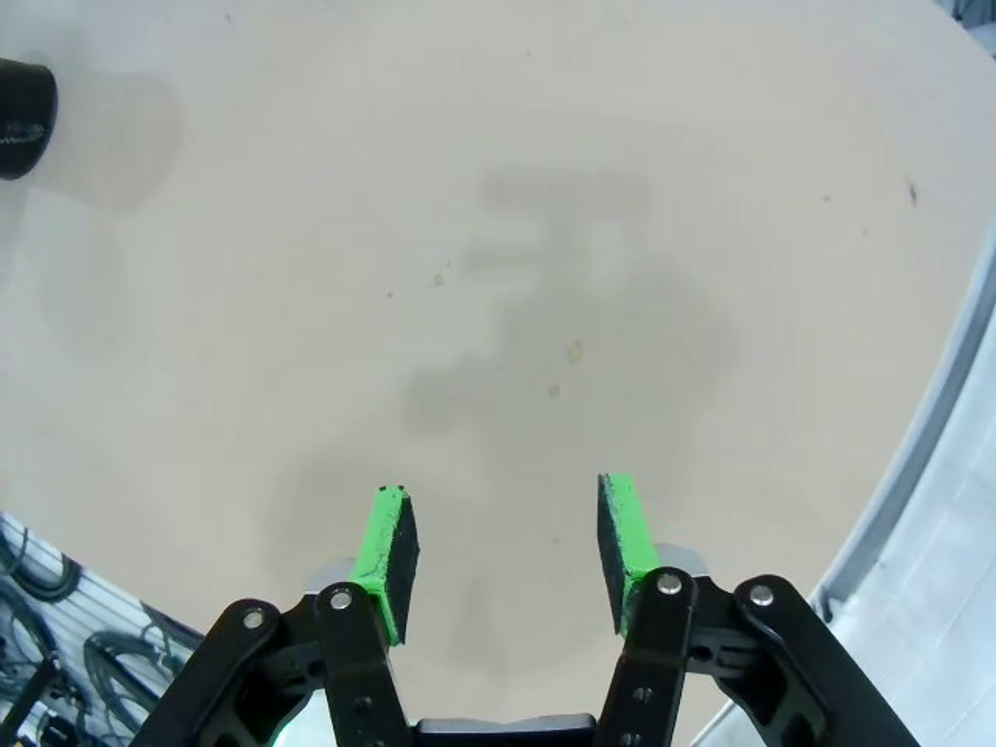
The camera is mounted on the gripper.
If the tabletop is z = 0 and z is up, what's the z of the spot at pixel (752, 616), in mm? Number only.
206
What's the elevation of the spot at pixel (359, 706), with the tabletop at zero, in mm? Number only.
222
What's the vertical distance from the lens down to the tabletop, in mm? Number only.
282
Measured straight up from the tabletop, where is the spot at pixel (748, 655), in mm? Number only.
207
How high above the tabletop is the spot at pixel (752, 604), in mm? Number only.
203
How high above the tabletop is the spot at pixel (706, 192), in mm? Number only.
0
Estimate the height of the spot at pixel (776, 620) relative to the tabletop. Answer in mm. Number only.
208
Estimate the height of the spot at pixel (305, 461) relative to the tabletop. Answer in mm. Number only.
0
